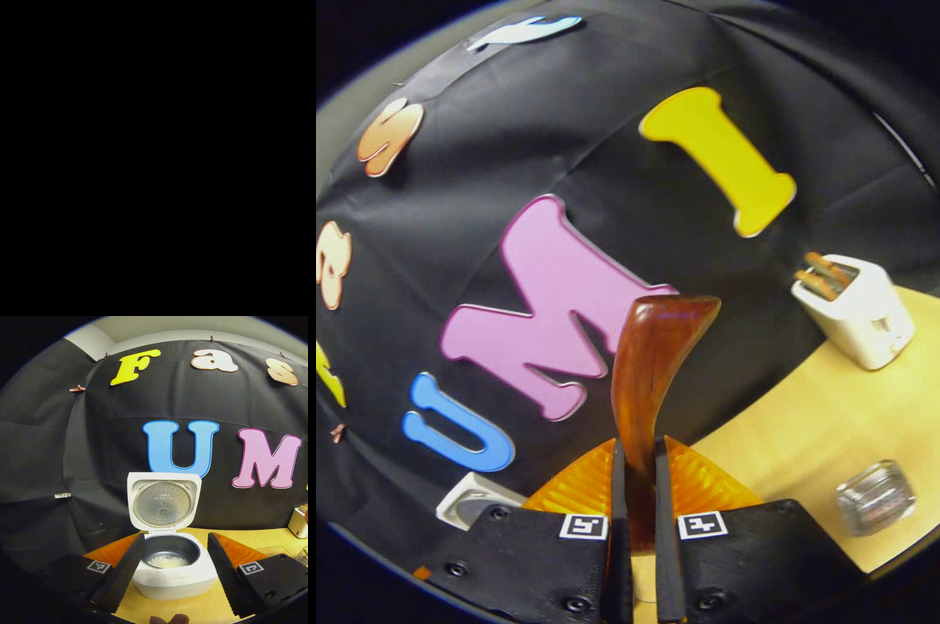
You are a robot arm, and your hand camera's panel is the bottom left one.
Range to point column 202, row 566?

The camera is 0.267 metres from point column 202, row 566.

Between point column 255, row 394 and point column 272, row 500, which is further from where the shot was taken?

Point column 272, row 500 is the farther one.

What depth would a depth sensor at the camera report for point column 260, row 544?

The camera is 0.445 metres from point column 260, row 544.

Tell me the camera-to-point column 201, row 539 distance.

The camera is 0.611 metres from point column 201, row 539.

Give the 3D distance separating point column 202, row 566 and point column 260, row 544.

Around 0.474 metres.

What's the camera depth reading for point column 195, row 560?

Looks like 0.302 metres.

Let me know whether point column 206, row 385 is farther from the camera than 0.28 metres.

yep

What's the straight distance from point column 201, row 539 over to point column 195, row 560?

Around 0.357 metres.

